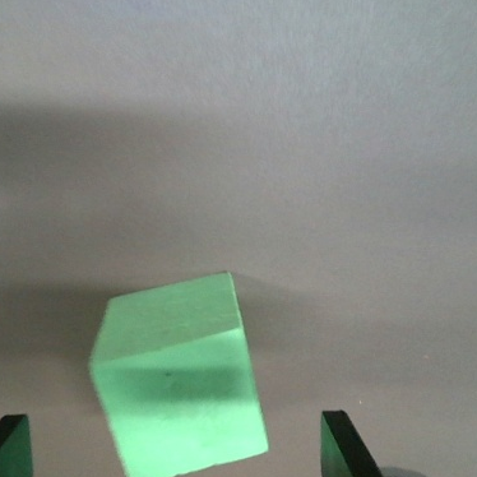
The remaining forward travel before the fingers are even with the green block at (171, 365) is 2.9 centimetres.
